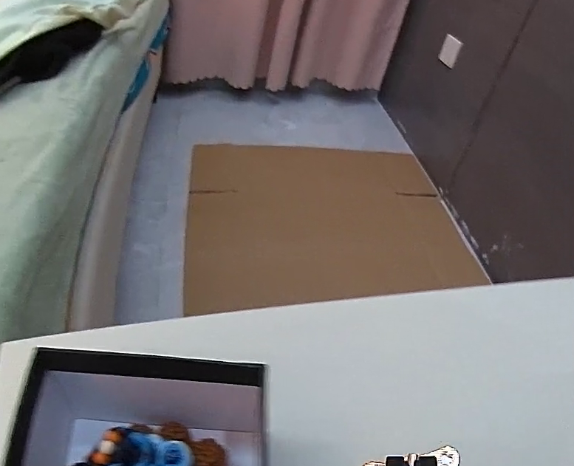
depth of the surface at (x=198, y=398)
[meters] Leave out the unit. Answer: 0.19
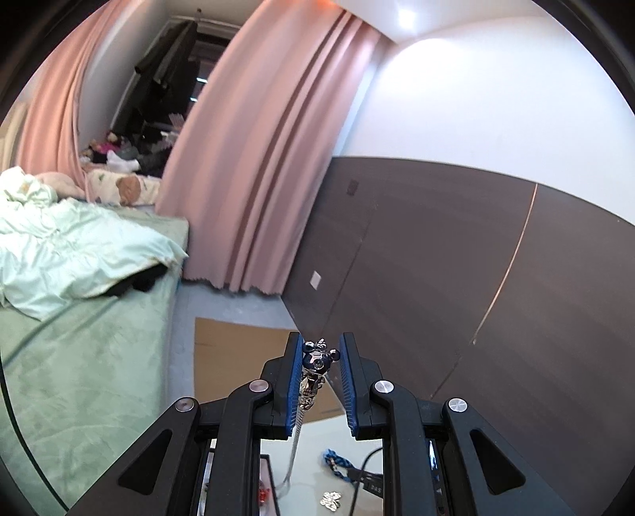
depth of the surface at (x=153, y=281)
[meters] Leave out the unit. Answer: 0.64
